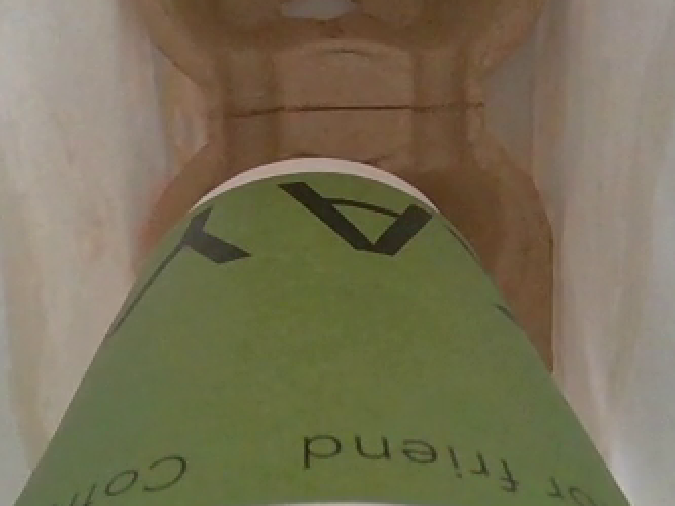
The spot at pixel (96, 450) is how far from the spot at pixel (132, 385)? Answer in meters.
0.010 meters.
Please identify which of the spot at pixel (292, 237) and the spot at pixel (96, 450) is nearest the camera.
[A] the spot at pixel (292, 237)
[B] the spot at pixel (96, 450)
[B] the spot at pixel (96, 450)
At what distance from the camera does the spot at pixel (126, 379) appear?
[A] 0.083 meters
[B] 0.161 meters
[A] 0.083 meters
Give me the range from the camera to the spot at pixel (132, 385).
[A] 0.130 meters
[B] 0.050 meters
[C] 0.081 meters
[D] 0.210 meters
[C] 0.081 meters
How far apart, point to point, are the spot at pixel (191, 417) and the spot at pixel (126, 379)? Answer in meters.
0.016 meters.
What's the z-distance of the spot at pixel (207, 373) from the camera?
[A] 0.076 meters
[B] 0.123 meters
[A] 0.076 meters
